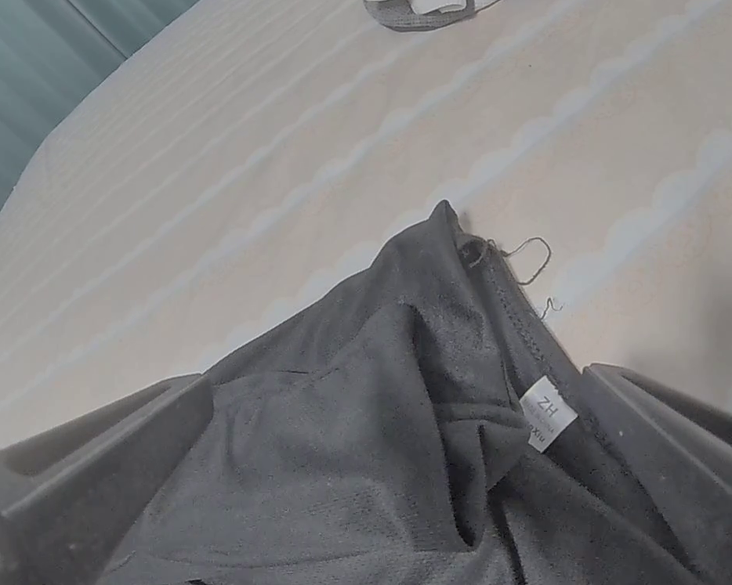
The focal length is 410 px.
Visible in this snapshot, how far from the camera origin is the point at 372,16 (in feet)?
1.011

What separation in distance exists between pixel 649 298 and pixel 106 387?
1.142ft

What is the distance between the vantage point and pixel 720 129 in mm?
135

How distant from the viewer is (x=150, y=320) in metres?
0.295

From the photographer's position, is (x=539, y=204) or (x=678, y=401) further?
(x=539, y=204)

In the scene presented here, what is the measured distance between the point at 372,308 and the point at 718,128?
178mm

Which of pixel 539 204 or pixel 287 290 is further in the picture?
pixel 287 290

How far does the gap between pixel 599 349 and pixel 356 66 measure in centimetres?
27.8

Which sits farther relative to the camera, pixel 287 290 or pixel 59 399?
pixel 59 399

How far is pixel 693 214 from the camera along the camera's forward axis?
13.4 centimetres

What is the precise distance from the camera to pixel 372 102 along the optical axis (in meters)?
0.269

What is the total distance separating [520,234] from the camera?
0.573ft

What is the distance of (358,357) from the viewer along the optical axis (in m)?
0.162

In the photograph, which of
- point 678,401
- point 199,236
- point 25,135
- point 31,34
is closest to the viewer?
point 678,401

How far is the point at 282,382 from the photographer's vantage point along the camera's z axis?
186 millimetres

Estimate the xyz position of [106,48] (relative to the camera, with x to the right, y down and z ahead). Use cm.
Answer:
(-102.9, -86.5, 122.0)

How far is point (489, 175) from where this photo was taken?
0.640 feet

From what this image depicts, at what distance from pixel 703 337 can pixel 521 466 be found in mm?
79

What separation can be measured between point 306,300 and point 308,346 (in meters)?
0.042

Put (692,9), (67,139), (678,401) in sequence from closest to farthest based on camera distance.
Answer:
(678,401), (692,9), (67,139)

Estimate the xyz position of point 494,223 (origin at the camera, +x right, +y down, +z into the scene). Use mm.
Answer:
(60, -31, 184)

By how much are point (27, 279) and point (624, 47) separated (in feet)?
2.460

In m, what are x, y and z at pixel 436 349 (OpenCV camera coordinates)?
(0.025, 0.021, 0.152)
